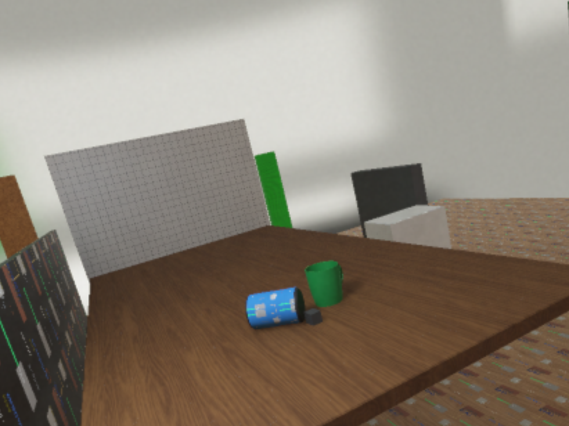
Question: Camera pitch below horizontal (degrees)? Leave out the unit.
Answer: 7

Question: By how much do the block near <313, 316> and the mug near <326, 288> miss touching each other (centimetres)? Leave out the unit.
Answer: 5.8

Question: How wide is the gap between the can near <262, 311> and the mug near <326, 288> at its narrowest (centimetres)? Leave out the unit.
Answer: 3.6

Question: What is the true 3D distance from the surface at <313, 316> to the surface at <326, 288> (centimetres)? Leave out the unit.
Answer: 9.3

